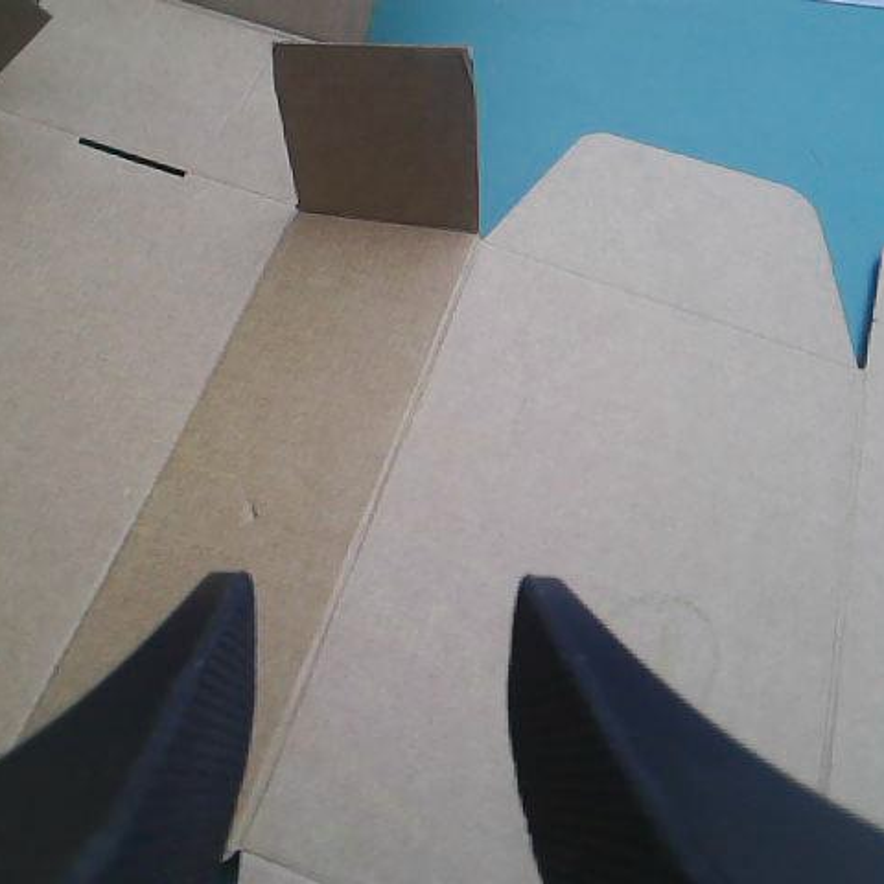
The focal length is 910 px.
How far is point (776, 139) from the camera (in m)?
0.51
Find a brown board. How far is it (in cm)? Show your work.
Location: (380, 118)
Endpoints: (286, 138), (476, 138)
Size in pixels = 476 - 286 = 190 px
Physical size ≈ 9.4 cm
Depth = focal length * physical size / size in pixels = 910 * 9.4 / 190 = 45.0 cm
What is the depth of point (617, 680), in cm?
9.1
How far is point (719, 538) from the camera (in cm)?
37.9
